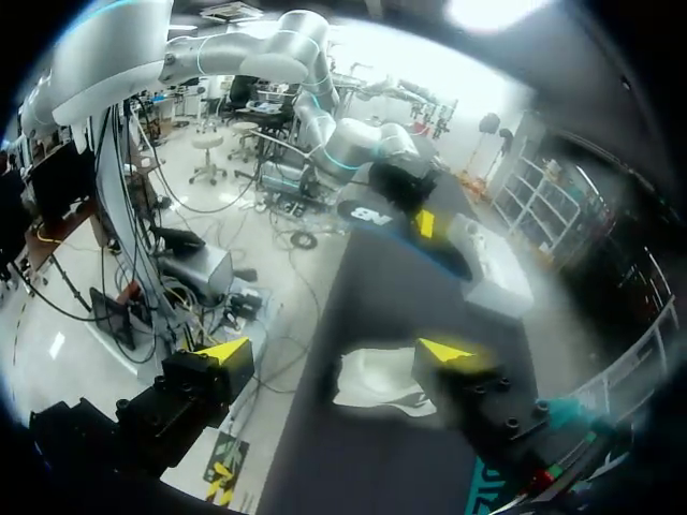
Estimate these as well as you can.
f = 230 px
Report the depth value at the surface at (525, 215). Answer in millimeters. About 3143 millimeters.
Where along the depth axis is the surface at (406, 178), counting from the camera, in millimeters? About 354 millimeters.
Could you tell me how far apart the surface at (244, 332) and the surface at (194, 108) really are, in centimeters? About 512.6 centimeters.
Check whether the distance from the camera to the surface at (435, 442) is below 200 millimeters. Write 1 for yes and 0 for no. 0
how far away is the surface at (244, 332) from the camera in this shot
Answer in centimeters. About 99.9 centimeters.
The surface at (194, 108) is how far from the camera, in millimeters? About 3416 millimeters.
